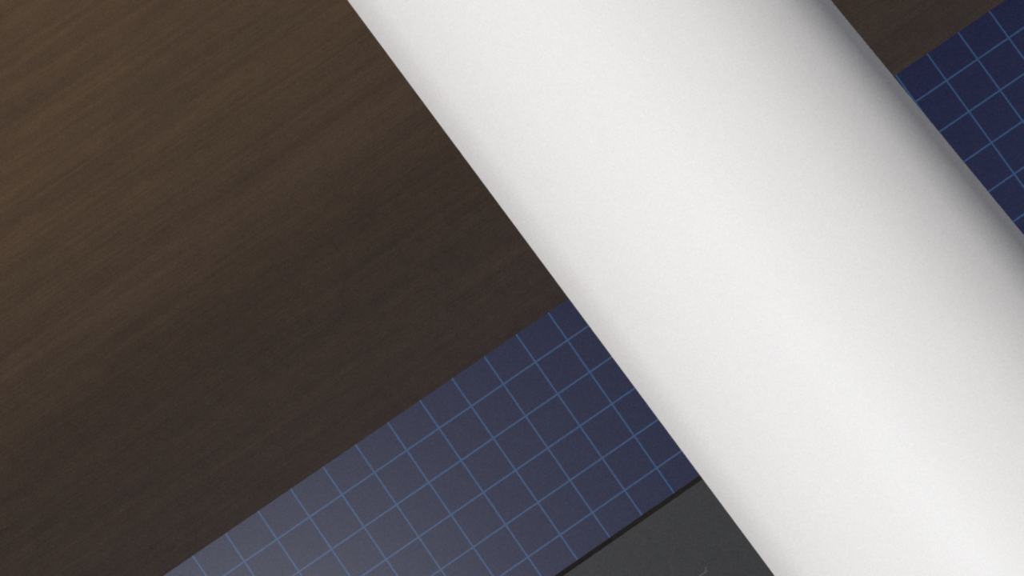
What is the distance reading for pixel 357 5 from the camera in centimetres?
54.8

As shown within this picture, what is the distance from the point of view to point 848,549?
0.480 m

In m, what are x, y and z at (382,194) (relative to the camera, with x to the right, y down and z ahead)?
(-0.057, -0.041, 1.365)

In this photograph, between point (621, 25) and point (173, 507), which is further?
point (173, 507)

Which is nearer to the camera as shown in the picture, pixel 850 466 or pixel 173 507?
pixel 850 466

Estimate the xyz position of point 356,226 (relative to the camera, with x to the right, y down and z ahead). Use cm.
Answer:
(-7.0, -2.7, 139.6)

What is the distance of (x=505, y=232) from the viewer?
5.542ft

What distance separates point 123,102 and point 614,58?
1.563ft

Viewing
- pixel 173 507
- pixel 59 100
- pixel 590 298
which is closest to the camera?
pixel 590 298

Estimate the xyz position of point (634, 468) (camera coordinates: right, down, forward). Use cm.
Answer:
(8.3, 12.3, 212.7)

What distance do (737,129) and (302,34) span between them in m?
0.540

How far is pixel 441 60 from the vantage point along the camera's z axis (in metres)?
0.526

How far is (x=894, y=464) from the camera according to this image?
475 mm

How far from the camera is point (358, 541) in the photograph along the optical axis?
212.0 centimetres

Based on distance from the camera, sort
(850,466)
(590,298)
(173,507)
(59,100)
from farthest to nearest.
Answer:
(173,507)
(59,100)
(590,298)
(850,466)

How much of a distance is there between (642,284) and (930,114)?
1.688 m

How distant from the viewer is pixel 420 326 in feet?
5.945

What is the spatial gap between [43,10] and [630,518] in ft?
4.370

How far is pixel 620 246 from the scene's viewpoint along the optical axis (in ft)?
1.649

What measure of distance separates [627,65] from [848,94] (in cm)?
3.6

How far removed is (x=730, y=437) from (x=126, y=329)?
2.650 ft

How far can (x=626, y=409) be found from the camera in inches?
83.97
